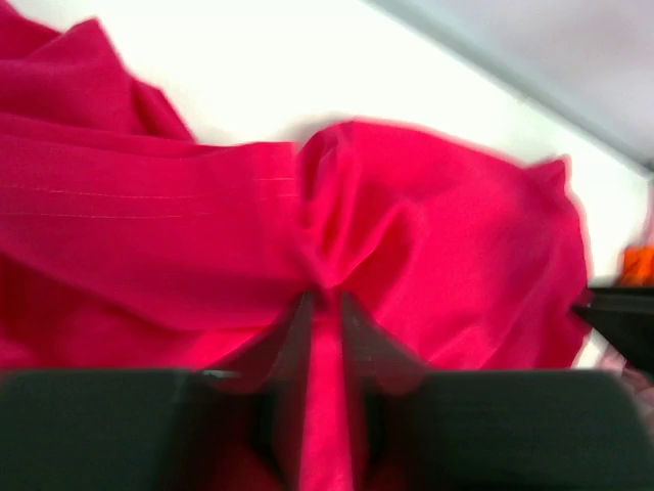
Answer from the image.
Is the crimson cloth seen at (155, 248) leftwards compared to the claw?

Yes

